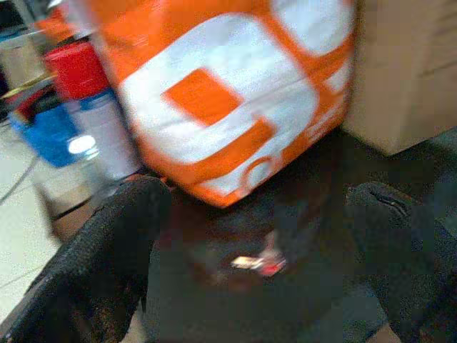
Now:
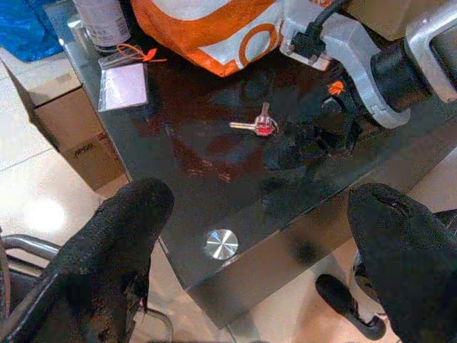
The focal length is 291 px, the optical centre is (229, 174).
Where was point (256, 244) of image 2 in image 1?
out of view
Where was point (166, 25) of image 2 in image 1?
[170, 166]
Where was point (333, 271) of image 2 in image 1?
out of view
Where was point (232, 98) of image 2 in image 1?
[236, 229]
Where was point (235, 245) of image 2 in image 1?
out of view
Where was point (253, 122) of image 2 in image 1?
[259, 257]
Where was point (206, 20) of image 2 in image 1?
[205, 161]
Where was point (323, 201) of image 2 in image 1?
out of view
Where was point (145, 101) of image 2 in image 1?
hidden
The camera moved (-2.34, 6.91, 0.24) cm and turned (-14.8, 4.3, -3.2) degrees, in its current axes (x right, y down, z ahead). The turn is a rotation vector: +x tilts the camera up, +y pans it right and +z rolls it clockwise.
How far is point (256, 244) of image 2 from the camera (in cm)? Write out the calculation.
Match in image 1: out of view, so can't triangulate
Estimated depth ≈ 27.5 cm
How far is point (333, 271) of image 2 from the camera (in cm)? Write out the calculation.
Match in image 1: out of view, so can't triangulate
Estimated depth ≈ 78.2 cm
